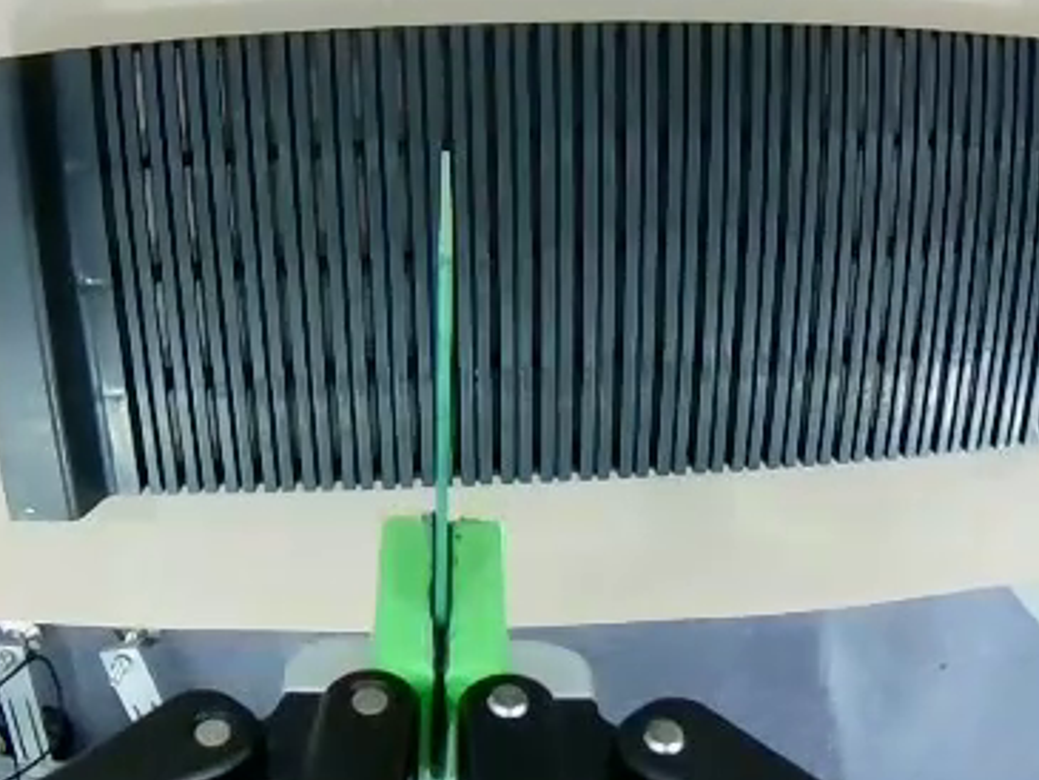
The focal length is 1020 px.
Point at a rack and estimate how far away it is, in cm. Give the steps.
Position in the image: (735, 246)
Edge pixels: (555, 24), (581, 479)
Apparent span = √((581 - 555)² + (479 - 24)²) = 456 px
True span ≈ 17.7 cm
Distance from the camera = focal length · true span / apparent span = 1020 · 17.7 / 456 = 39.6 cm
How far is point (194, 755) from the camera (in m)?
0.096
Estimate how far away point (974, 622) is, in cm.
153.6
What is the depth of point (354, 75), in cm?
35.5
